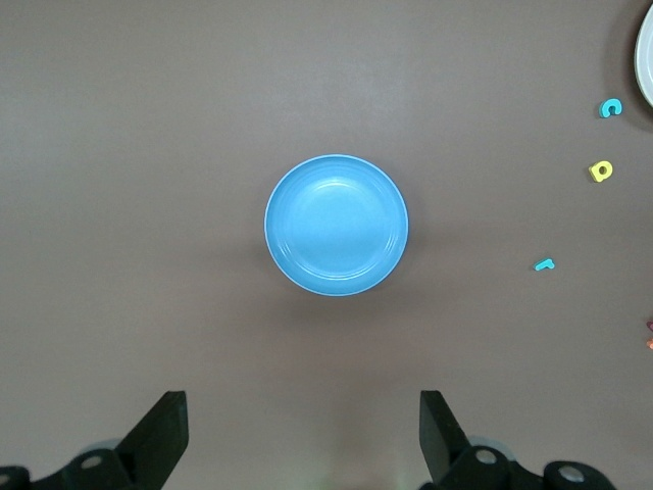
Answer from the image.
Can you tell how far the blue plate at 337,225 is from the camera, in millimeters? Leave out the unit.
561
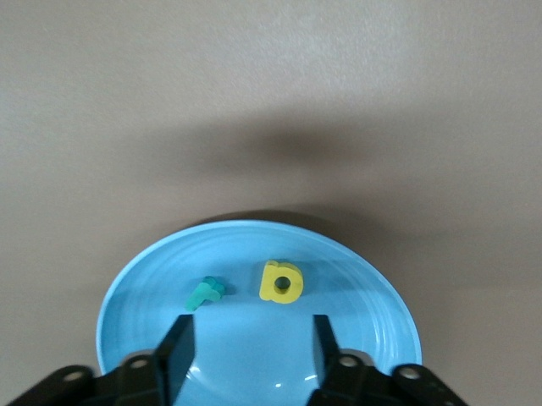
Can you tell how far the blue plate at 135,297 is from the camera, in millimeters? Leave out the unit.
202
